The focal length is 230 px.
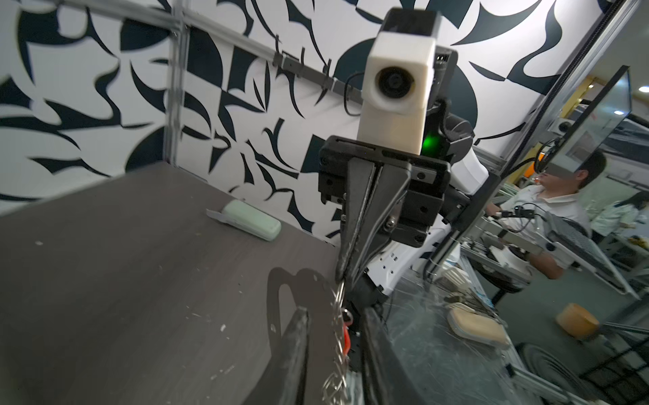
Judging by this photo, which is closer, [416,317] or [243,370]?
[243,370]

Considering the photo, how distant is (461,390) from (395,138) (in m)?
0.639

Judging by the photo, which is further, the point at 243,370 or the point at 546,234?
the point at 546,234

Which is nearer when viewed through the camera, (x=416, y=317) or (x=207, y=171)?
(x=416, y=317)

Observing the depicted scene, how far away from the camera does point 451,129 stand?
0.256 metres

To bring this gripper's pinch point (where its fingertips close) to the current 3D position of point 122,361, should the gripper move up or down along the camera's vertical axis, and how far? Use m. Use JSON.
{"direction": "down", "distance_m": 0.194}

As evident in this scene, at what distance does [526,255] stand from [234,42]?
1490 millimetres

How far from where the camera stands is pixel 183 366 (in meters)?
0.375

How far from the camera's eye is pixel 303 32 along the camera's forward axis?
633 mm

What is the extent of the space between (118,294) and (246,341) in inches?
9.86

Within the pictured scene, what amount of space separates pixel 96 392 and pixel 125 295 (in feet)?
0.481

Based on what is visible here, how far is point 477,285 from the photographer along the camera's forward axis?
918 mm

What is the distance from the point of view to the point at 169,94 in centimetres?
75.4

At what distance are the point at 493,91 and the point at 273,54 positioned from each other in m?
0.606

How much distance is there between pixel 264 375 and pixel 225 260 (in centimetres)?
58.1

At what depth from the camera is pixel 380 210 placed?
14.1 cm

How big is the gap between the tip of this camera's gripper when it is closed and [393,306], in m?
0.644

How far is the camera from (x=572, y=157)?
19.65 inches

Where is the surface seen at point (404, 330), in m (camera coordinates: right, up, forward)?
(0.189, -0.341, 0.602)

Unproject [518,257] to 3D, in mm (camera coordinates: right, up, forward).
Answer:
(917, -296, 1120)

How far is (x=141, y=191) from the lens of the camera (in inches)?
25.72

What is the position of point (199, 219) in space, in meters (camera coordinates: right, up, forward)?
(-0.381, -0.069, 0.648)

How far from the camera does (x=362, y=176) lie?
15.6 centimetres

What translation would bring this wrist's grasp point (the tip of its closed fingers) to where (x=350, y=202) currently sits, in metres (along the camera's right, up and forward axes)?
(0.012, 0.046, 0.051)

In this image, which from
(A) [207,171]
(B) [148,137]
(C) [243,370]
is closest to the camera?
(C) [243,370]

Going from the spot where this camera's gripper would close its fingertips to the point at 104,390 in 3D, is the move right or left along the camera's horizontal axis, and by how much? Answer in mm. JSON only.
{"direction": "left", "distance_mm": 323}

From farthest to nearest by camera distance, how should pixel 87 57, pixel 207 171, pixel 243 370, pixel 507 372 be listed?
pixel 207 171 → pixel 507 372 → pixel 87 57 → pixel 243 370
